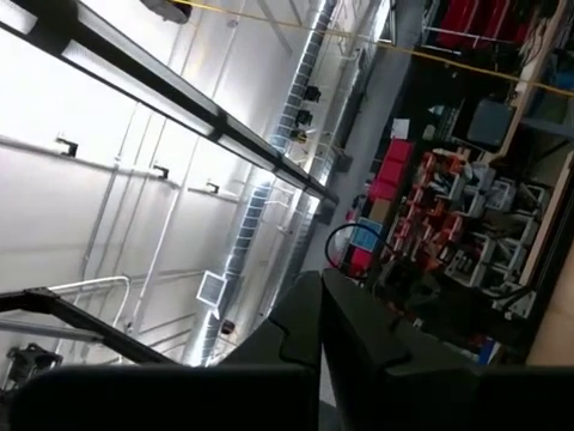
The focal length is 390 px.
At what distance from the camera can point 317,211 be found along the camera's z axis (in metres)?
4.820

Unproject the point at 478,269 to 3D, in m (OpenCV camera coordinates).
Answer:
(1.101, 0.312, 2.240)

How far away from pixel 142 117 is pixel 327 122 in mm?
2436

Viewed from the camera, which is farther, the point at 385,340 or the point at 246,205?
the point at 246,205

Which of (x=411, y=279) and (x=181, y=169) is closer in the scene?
(x=411, y=279)

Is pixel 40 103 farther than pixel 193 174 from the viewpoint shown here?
No

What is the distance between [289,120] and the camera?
4001 mm

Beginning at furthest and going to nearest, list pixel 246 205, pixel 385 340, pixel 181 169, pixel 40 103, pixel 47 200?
pixel 246 205 → pixel 181 169 → pixel 47 200 → pixel 40 103 → pixel 385 340

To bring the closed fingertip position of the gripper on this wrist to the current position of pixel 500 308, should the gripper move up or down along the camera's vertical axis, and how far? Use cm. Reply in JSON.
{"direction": "down", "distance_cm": 15.1}

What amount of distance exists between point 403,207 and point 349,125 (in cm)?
249.7

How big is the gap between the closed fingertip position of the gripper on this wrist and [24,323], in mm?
976

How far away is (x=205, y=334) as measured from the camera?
398.7cm

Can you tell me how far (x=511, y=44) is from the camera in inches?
135.57

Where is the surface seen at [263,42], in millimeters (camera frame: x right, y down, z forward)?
(-210, -1554, 3499)

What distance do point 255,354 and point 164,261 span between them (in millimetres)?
3463

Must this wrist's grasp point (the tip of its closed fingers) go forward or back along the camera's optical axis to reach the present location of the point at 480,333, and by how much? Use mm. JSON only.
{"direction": "forward", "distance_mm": 582}

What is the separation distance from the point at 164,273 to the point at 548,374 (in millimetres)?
3562

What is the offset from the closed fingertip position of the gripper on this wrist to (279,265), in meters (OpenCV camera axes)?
(-0.105, 0.588, 4.658)

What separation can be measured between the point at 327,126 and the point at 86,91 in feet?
9.381

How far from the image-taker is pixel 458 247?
7.529 ft

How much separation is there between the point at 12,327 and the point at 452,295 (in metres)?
0.913

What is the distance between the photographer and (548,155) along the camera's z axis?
3184 millimetres

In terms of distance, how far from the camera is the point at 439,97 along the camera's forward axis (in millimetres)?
4359

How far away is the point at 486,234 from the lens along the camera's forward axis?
2.244 m

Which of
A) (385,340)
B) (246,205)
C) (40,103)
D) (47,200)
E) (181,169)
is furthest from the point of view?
(246,205)

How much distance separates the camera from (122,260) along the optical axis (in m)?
2.884

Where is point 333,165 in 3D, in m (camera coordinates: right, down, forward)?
(0.563, -0.608, 4.796)
